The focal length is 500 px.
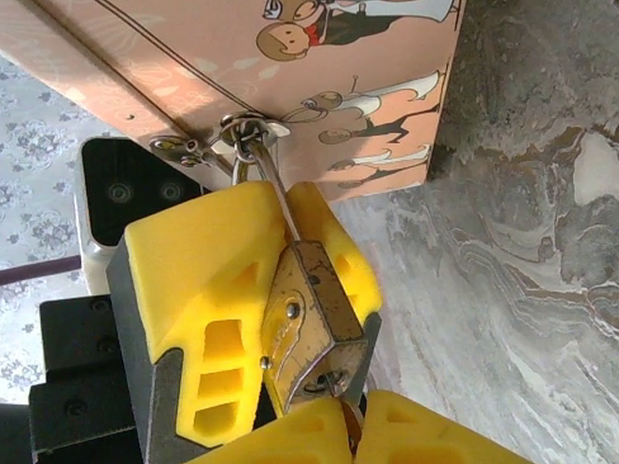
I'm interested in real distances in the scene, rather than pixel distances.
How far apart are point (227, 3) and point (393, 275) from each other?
10.66 inches

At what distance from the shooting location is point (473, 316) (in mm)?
203

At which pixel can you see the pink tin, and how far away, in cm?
[193, 6], 8.5 cm

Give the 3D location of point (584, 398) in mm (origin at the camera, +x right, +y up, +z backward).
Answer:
(76, -47, -131)

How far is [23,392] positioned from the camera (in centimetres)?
65.9

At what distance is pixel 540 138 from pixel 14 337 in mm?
701

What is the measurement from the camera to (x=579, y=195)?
0.399 ft

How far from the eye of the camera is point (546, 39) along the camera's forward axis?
0.126 meters

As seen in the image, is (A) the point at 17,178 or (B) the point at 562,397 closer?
(B) the point at 562,397

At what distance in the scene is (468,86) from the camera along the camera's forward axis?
176 mm

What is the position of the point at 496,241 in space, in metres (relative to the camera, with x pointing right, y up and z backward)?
(0.067, -0.003, -0.172)

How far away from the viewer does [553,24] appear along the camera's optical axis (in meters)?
0.122

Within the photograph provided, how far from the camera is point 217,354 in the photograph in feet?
0.356

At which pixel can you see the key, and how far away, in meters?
(351, 421), 0.079 meters

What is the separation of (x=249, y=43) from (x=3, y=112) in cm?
67.7

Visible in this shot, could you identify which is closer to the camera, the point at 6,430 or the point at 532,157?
the point at 532,157

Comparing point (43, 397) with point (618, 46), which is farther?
point (43, 397)

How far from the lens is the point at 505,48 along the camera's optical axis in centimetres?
14.7

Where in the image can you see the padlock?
(307, 330)

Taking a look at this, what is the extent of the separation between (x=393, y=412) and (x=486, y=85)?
0.123 meters
